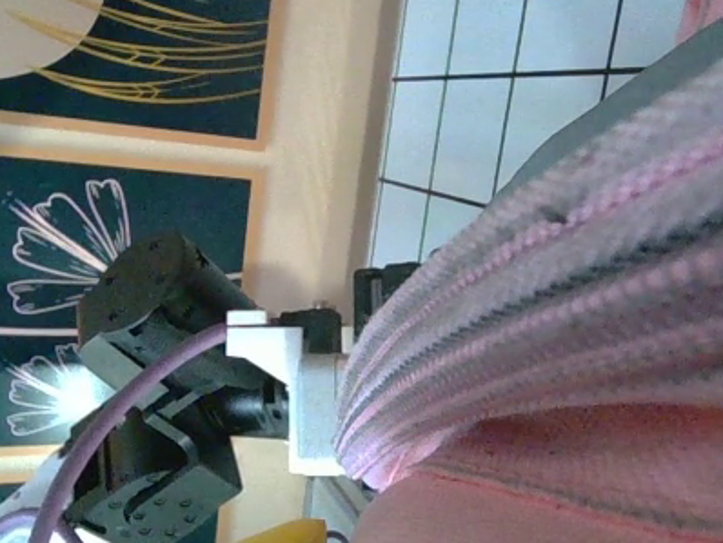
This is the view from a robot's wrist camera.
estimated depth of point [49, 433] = 0.75 m.
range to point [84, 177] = 0.71 m.
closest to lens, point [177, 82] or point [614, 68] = Point [614, 68].
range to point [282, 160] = 0.79 m.
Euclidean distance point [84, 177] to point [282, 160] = 0.21 m.
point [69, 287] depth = 0.73 m.
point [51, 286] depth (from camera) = 0.72 m.
